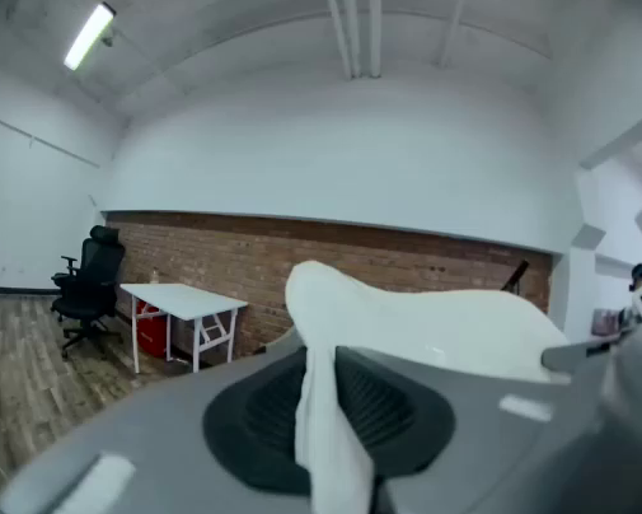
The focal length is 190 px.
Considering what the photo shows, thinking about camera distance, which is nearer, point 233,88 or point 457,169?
point 457,169

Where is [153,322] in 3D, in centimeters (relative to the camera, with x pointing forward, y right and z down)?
(141.4, -158.0, 62.4)

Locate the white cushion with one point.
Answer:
(418, 318)

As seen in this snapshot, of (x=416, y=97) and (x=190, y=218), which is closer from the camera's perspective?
(x=416, y=97)

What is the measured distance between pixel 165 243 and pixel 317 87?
209.2 centimetres

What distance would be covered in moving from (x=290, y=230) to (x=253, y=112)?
1104 millimetres

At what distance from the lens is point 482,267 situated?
1.145 meters

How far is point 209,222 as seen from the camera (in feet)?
5.260

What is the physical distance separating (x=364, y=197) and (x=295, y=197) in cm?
45.7

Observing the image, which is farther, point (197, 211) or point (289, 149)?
point (197, 211)

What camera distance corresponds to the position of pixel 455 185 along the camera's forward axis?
1.068 m

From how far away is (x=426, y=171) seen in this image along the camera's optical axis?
43.50 inches

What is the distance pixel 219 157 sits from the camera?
4.632 ft

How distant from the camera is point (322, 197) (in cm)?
122.9

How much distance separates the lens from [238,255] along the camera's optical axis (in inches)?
59.24

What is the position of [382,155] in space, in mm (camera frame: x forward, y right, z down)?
(1158, 406, -671)

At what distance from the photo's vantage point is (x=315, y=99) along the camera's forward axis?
1.261 m

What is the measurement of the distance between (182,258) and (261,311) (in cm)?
99.8
